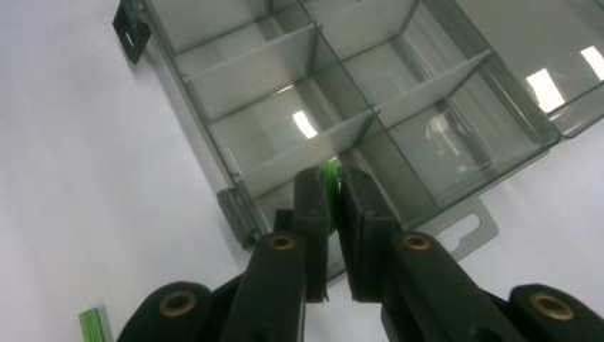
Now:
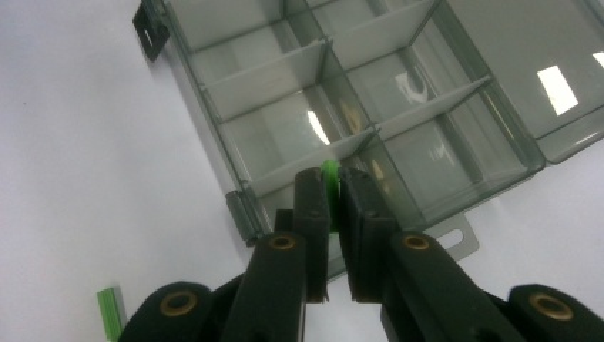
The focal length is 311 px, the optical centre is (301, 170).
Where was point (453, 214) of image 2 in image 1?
[467, 196]
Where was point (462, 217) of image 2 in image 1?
[476, 200]
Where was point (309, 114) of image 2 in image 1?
[303, 110]
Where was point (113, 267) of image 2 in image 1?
[98, 284]
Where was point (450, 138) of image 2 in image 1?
[453, 124]
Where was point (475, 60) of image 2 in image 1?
[472, 36]
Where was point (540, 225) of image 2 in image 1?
[558, 209]
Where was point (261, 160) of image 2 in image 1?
[254, 159]
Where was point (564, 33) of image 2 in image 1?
[558, 12]
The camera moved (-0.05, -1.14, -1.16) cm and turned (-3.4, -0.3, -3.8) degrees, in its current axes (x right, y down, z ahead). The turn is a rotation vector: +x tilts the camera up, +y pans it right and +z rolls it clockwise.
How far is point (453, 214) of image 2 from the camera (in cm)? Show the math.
Same point in image 1: (467, 196)
Lens distortion: small
Corrected for the turn = (467, 196) rotated by (3.4, 0.3, 3.8) degrees = (467, 189)
Shift in y = 189 − 214 = -25 px
Pixels from centre = 189 − 170 = 19 px
Depth = (focal length × move down − pixels from centre × move ahead) / shift = (311 × (-1.14) − 19 × (-1.16)) / (-25) = (-354.54 − (-22.04)) / (-25) = -332.5 / (-25) = 13.3 cm
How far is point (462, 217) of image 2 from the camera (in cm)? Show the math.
Same point in image 1: (476, 200)
Lens distortion: small
Corrected for the turn = (476, 200) rotated by (3.4, 0.3, 3.8) degrees = (475, 193)
Shift in y = 193 − 217 = -24 px
Pixels from centre = 193 − 170 = 23 px
Depth = (focal length × move down − pixels from centre × move ahead) / shift = (311 × (-1.14) − 23 × (-1.16)) / (-24) = (-354.54 − (-26.68)) / (-24) = -327.86 / (-24) = 13.7 cm
